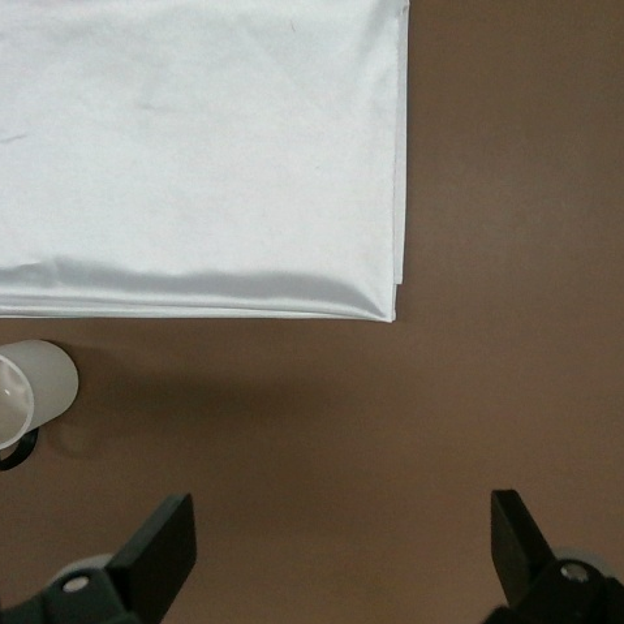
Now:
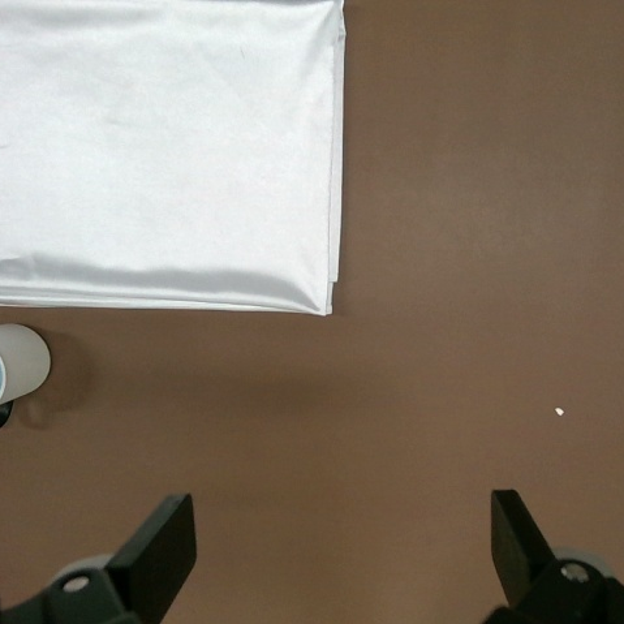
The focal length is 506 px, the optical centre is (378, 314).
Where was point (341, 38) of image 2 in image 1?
[406, 9]
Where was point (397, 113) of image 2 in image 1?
[468, 94]
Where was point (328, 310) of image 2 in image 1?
[393, 316]
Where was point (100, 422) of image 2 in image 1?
[135, 447]
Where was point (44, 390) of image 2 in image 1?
[74, 413]
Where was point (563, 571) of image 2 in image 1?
on the gripper
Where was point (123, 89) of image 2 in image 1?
[156, 69]
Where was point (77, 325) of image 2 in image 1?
[107, 337]
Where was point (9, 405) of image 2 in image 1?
[35, 433]
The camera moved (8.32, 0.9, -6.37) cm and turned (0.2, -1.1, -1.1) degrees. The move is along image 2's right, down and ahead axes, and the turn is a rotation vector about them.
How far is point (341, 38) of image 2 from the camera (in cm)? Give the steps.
In image 1: (406, 9)
Lens distortion: small
Without the rotation = (406, 9) rotated by (-0.2, 1.1, 1.1) degrees = (422, 12)
Parallax in x = 422 - 341 = 81 px
Pixels from centre = 422 - 378 = 44 px
Depth = (focal length × move right - pixels from centre × move ahead) / parallax = (506 × 8.32 - 44 × (-6.37)) / 81 = (4209.92 - (-280.28)) / 81 = 4490.2 / 81 = 55.4 cm
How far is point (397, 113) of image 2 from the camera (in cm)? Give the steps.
In image 1: (468, 94)
Lens distortion: small
Without the rotation = (468, 94) rotated by (-0.2, 1.1, 1.1) degrees = (482, 97)
Parallax in x = 482 - 397 = 85 px
Pixels from centre = 482 - 378 = 104 px
Depth = (focal length × move right - pixels from centre × move ahead) / parallax = (506 × 8.32 - 104 × (-6.37)) / 85 = (4209.92 - (-662.48)) / 85 = 4872.4 / 85 = 57.3 cm
